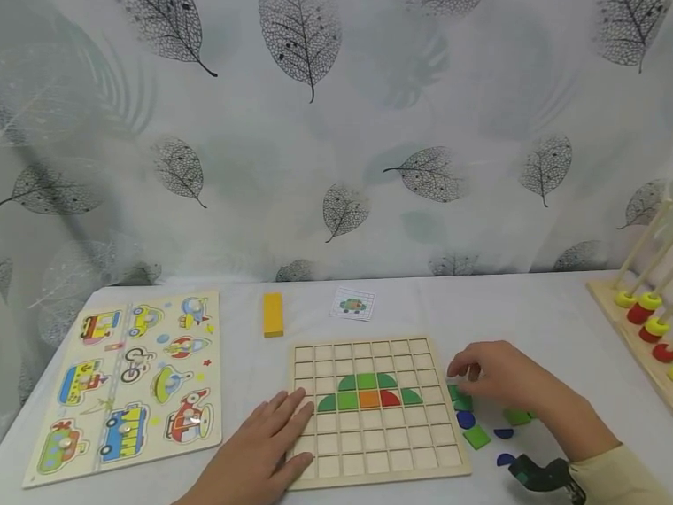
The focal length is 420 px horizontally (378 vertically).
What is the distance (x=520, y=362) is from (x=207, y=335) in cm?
46.0

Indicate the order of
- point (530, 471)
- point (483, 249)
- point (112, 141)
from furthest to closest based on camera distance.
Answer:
point (483, 249)
point (112, 141)
point (530, 471)

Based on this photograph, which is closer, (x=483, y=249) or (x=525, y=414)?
(x=525, y=414)

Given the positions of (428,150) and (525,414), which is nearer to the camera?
(525,414)

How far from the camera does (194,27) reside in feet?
1.625

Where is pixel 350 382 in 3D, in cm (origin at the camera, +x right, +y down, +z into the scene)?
(2.0, 20.4, 59.7)

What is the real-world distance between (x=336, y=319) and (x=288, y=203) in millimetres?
225

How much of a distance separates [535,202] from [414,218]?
20.5 centimetres

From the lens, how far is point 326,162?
628mm

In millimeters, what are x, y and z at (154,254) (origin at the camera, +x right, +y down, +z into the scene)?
(-312, 4, 737)

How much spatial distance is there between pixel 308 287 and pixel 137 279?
310mm

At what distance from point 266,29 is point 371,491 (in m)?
0.616

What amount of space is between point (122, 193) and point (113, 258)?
5.60 inches

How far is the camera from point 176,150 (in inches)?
24.63

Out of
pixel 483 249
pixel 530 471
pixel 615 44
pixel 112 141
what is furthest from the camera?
pixel 483 249

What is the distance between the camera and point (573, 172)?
66.0 centimetres

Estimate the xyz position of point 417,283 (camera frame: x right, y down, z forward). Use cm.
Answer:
(15.1, 6.4, 76.8)

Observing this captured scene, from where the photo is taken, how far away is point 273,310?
27.82 inches

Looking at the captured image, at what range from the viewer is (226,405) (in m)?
0.578

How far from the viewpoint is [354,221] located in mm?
691

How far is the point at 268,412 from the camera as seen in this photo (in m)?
0.557

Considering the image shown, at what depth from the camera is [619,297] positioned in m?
0.687

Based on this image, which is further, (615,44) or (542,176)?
(542,176)
